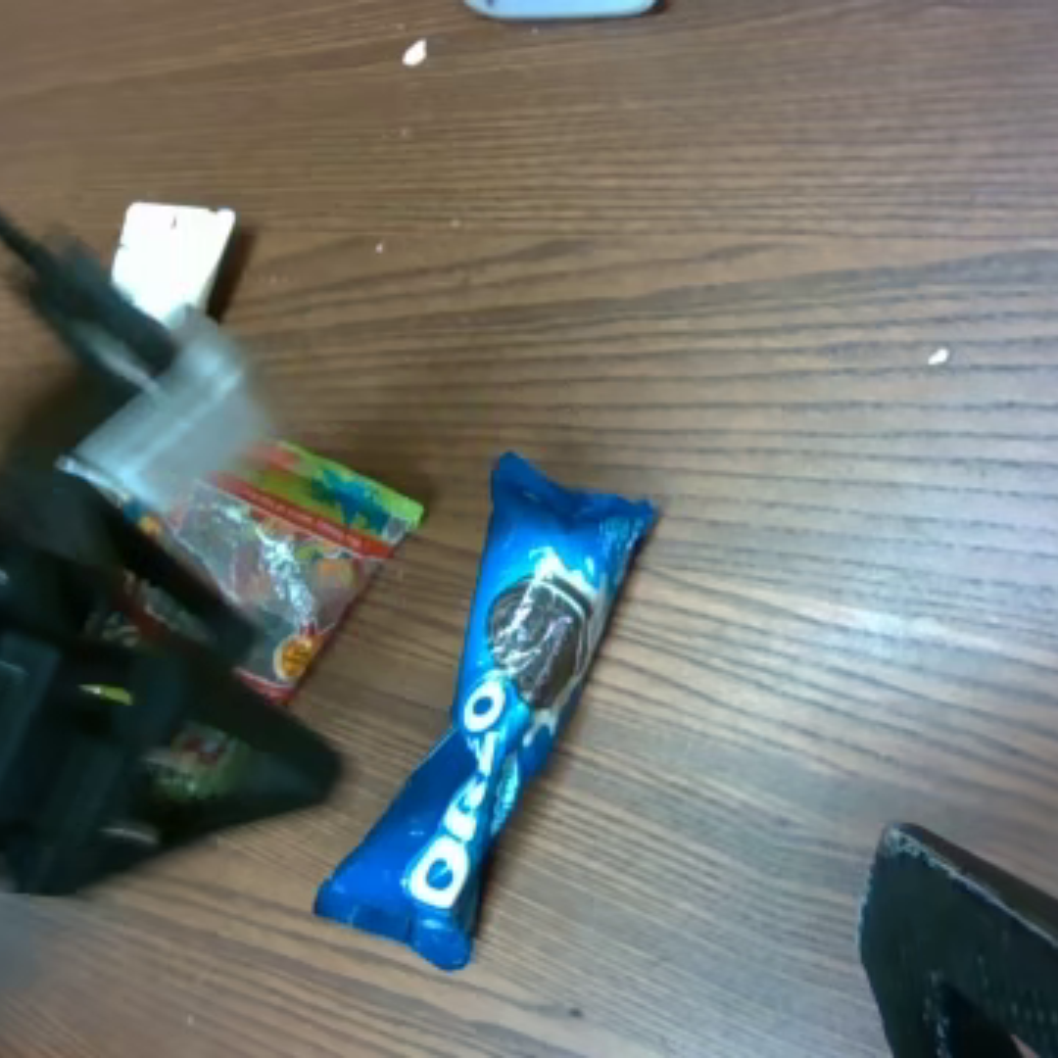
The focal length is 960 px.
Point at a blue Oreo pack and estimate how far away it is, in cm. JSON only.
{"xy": [565, 533], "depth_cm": 32.9}
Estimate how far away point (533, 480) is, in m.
0.344
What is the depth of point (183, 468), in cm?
22.0
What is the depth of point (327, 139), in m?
0.451
